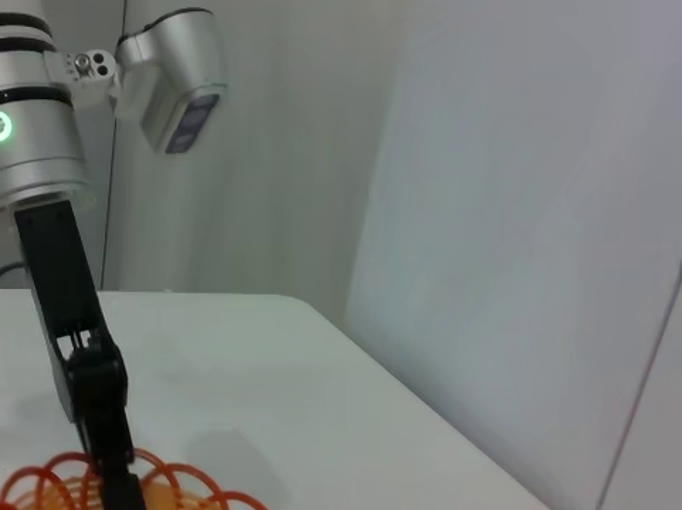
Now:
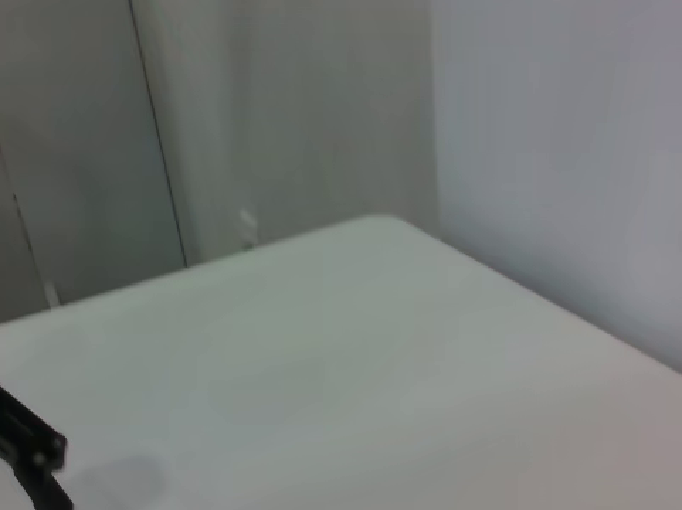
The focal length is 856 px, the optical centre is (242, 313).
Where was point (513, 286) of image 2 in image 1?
[382, 375]
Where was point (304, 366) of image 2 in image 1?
[188, 385]
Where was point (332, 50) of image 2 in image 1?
[282, 149]
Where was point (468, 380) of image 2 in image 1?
[325, 430]
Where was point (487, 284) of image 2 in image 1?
[360, 367]
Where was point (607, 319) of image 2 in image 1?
[451, 420]
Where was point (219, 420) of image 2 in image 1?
hidden
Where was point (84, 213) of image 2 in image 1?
[11, 239]
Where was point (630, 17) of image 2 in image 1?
[522, 172]
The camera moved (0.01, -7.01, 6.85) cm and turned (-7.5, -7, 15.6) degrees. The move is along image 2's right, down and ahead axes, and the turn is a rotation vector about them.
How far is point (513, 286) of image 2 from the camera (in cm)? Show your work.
In image 1: (382, 375)
Lens distortion: small
Without the rotation = (382, 375) rotated by (7.5, 7, -15.6) degrees = (488, 209)
Shift in y = 209 − 286 = -77 px
Pixels from centre = 209 − 313 = -104 px
Depth = (focal length × move down − pixels from centre × move ahead) / shift = (856 × (-7.01) − (-104) × 6.85) / (-77) = (-6000.56 − (-712.4)) / (-77) = -5288.16 / (-77) = 68.7 cm
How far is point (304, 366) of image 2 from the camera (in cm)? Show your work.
In image 1: (188, 385)
Lens distortion: small
Without the rotation = (188, 385) rotated by (7.5, 7, -15.6) degrees = (298, 272)
Shift in y = 272 − 366 = -94 px
Pixels from centre = 272 − 313 = -41 px
Depth = (focal length × move down − pixels from centre × move ahead) / shift = (856 × (-7.01) − (-41) × 6.85) / (-94) = (-6000.56 − (-280.85)) / (-94) = -5719.71 / (-94) = 60.8 cm
